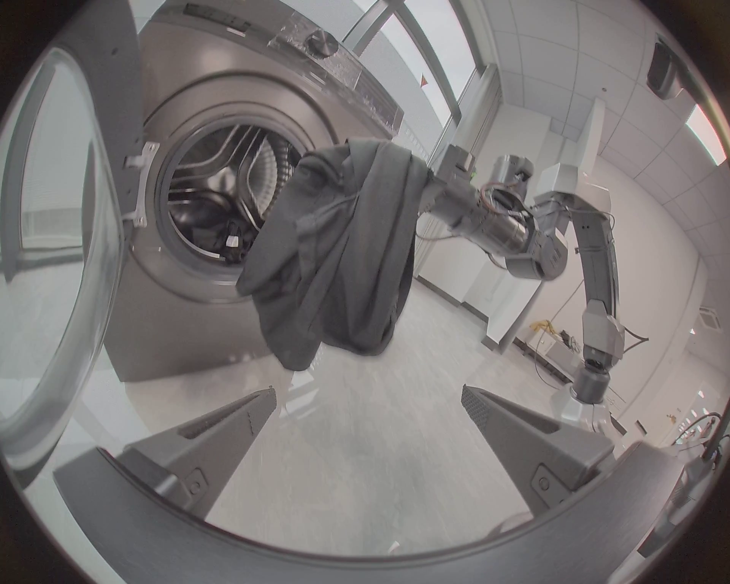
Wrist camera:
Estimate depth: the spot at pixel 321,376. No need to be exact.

roughly 641 millimeters

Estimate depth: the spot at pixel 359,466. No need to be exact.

roughly 408 millimeters

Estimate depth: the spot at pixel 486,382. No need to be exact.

roughly 1051 millimeters

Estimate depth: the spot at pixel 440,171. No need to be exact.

roughly 165 millimeters

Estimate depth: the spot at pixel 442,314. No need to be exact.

roughly 1871 millimeters

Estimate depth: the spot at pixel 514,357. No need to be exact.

roughly 1723 millimeters

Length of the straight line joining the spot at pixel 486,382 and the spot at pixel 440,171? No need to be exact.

roughly 1319 millimeters

